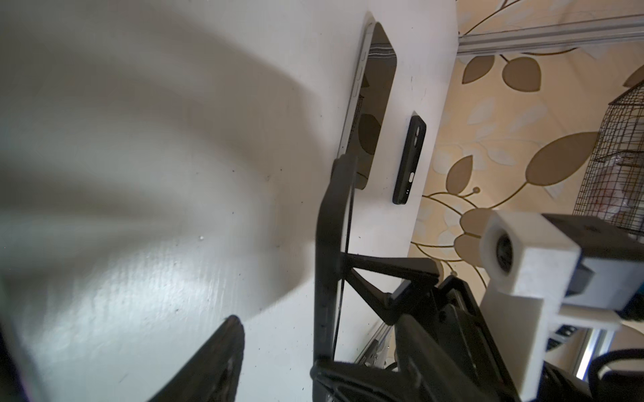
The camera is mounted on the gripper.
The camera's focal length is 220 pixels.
With respect to the fingers, the dark phone case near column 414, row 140 is located on the right.
Counting only the direction the gripper points, the dark phone case is ahead of the jaw tips by 14.3 inches.
